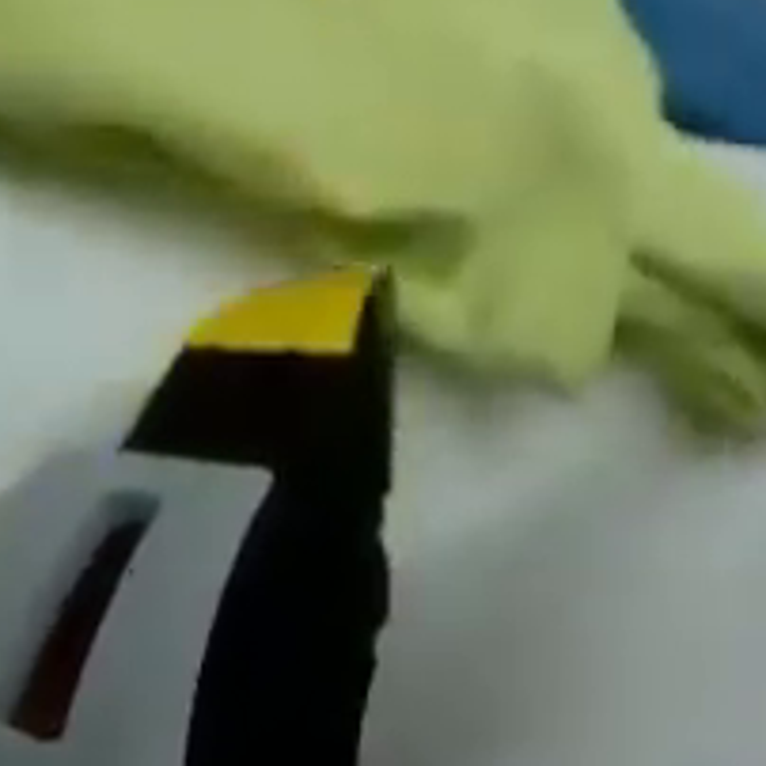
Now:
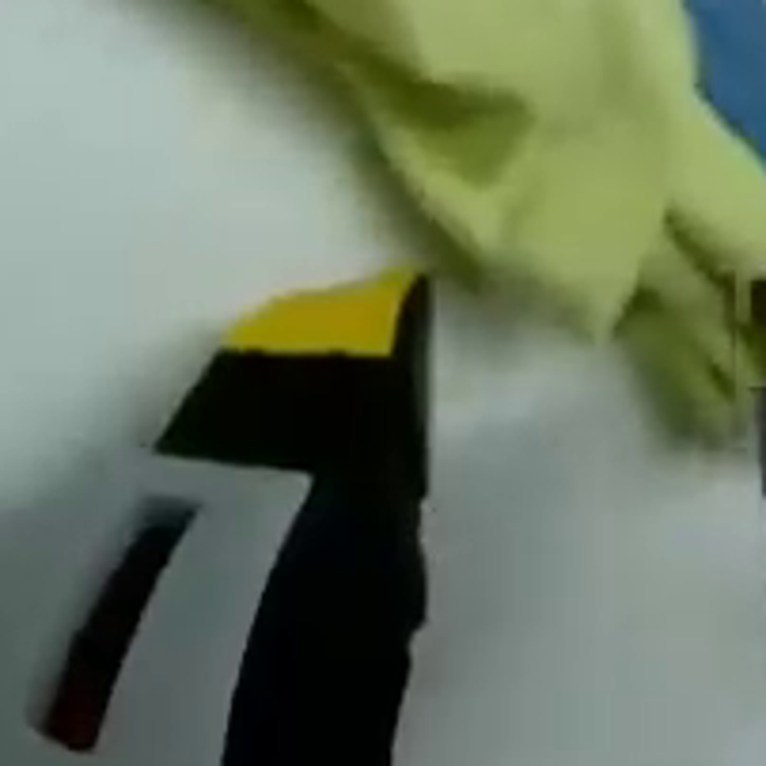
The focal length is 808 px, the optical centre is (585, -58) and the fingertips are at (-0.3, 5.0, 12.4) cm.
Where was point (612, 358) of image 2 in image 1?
[608, 388]
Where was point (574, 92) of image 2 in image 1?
[519, 177]
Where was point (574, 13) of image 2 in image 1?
[508, 98]
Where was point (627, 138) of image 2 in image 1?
[583, 203]
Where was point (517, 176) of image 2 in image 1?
[475, 273]
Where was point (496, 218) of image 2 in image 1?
[460, 317]
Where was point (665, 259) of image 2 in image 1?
[645, 293]
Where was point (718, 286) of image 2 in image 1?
[711, 308]
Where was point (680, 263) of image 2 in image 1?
[663, 294]
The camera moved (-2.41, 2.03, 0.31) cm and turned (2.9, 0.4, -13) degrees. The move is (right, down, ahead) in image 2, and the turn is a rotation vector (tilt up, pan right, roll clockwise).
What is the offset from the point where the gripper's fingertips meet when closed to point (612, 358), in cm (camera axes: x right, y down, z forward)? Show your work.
Match in image 1: (608, 388)
Lens distortion: too large to triangulate
Depth by eye ≈ 16.2 cm
Right of the camera ≈ 0.6 cm
Down from the camera ≈ 9.2 cm
From the fingertips = (right, down, depth) - fingertips = (0.6, 9.2, 16.2) - (-0.3, 5.0, 12.4) = (0.9, 4.2, 3.8) cm
Between the fingers? no
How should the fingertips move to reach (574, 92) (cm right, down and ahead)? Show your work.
Match in image 1: (519, 177)
Lens distortion: small
With the camera's turn undone = (519, 177) rotated by (-2.9, -0.4, 13) degrees = (456, 200)
Shift in x = 456 - 574 = -118 px
Pixels from centre = 456 - 585 = -129 px
Depth = (focal length · move right - pixels from centre · move ahead) / shift = (808 · (-2.41) - (-129) · 0.31) / (-118) = (-1947.28 - (-39.99)) / (-118) = -1907.29 / (-118) = 16.2 cm
Right of the camera = (x - centre x) · depth / focal length = (574 - 585) · 16.2 / 808 = -0.2 cm
Down from the camera = (y - centre y) · depth / focal length = (92 - (-58)) · 16.2 / 808 = 3.0 cm
From the fingertips = (right, down, depth) - fingertips = (-0.2, 3.0, 16.2) - (-0.3, 5.0, 12.4) = (0.1, -2.0, 3.8) cm
Between the fingers? no
